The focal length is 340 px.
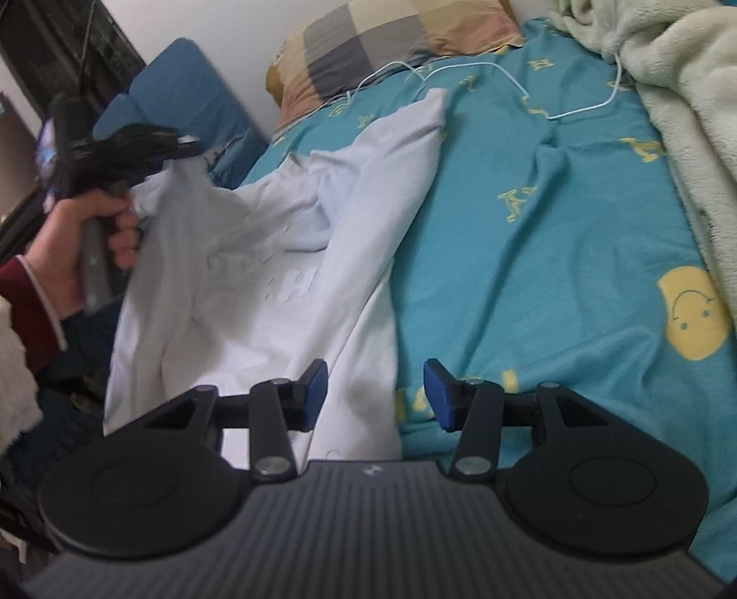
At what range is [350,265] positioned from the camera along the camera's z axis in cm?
25.1

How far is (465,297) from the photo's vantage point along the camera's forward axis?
23.1 cm

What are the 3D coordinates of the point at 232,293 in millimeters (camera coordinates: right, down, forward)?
(-154, 8, 349)

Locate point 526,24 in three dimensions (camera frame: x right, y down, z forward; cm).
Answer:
(40.5, -69.8, 64.2)

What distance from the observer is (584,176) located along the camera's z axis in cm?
27.4

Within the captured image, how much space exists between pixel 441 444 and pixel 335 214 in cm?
23.5

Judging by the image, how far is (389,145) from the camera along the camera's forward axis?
1.153 ft

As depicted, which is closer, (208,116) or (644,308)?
(644,308)

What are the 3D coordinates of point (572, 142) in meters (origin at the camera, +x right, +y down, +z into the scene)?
(0.219, -0.159, 0.308)

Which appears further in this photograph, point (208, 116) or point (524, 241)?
point (208, 116)

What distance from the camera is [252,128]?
3.901 ft

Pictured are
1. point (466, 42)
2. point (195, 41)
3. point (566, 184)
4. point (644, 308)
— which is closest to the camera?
point (644, 308)

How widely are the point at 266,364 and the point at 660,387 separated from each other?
283mm

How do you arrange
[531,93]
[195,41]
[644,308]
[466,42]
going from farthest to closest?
[195,41] → [466,42] → [531,93] → [644,308]

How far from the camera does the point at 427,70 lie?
0.64m

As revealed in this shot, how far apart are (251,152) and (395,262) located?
3.294 feet

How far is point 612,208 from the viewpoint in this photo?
0.24 meters

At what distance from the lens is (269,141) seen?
1266 mm

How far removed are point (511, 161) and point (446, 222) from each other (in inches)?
4.39

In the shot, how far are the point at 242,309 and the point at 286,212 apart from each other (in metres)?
0.13

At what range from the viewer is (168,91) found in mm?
1010

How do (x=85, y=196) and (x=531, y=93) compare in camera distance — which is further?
(x=531, y=93)

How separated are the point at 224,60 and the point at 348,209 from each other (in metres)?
1.20
